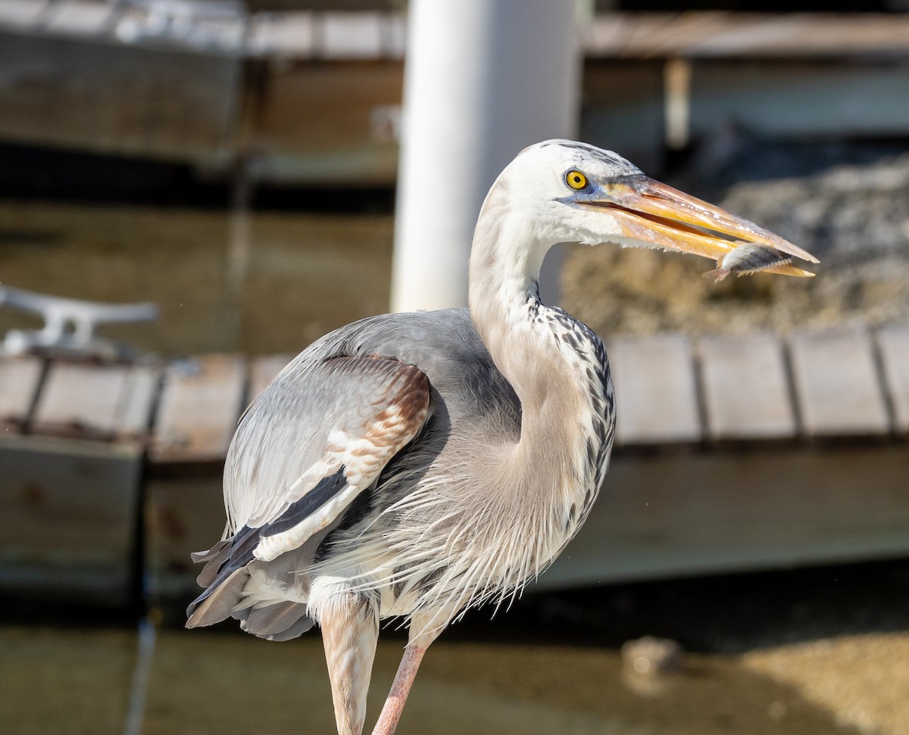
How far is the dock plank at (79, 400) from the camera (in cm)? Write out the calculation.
Opposite edges: (38, 400), (120, 400)
True span ≈ 25.0 cm
Span in pixels = 120 - 38 = 82 px
Focal length ≈ 2420 px
Depth = focal length × true span / span in pixels = 2420 × 25.0 / 82 = 737.8 cm
